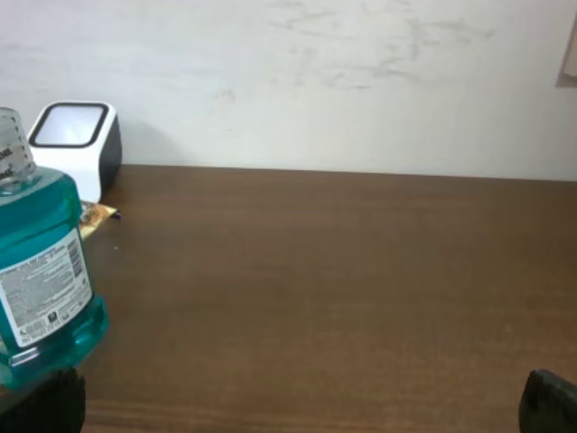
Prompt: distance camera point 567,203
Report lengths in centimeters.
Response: Approximately 57.1 centimeters.

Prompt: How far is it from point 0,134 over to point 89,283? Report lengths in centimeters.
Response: Approximately 11.8 centimeters.

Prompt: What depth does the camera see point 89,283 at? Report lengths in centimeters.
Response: Approximately 31.6 centimeters.

